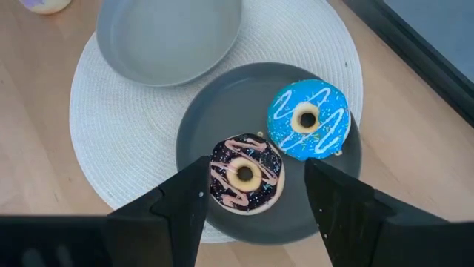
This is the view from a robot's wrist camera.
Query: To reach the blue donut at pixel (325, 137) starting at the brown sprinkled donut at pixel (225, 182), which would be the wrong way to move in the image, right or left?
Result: left
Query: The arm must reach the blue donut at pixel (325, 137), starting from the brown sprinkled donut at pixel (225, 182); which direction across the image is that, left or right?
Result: right
